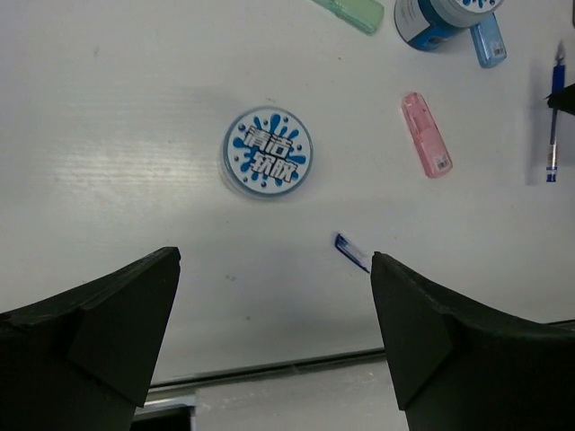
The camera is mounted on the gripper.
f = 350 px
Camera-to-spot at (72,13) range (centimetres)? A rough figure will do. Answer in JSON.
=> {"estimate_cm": 27}
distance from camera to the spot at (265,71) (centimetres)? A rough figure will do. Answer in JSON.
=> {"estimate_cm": 31}
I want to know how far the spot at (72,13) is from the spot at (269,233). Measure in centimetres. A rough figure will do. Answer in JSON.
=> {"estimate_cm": 23}
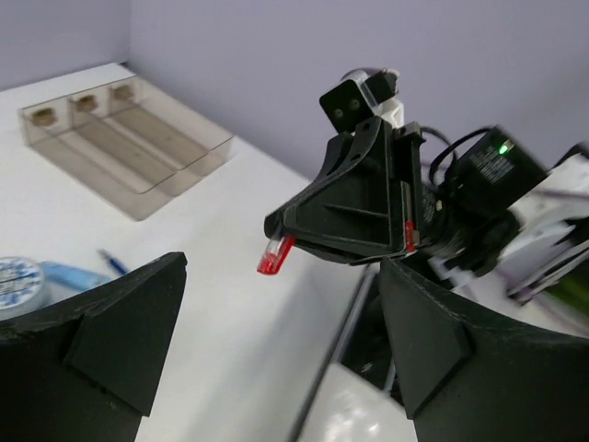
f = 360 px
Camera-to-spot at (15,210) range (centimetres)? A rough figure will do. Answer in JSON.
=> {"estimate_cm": 48}
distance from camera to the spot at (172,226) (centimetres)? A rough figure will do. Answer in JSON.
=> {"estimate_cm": 56}
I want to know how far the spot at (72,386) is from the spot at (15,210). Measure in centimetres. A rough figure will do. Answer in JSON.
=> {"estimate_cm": 52}
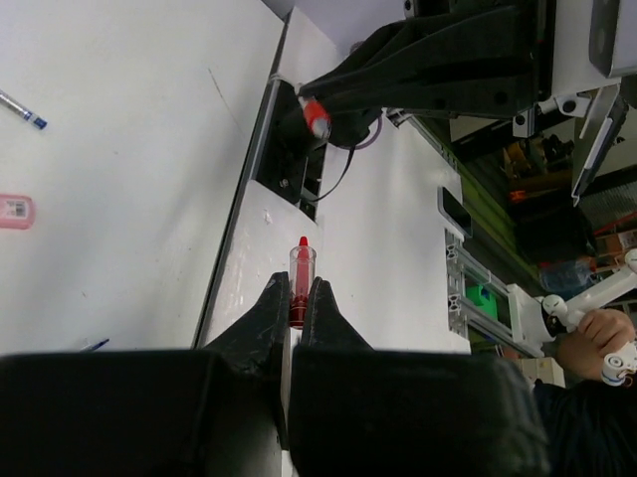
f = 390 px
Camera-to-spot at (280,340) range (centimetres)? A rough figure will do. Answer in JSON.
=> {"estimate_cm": 9}
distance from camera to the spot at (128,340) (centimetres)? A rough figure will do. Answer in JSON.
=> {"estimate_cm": 35}
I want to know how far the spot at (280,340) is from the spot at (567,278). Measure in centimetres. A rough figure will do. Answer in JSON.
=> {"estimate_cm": 457}
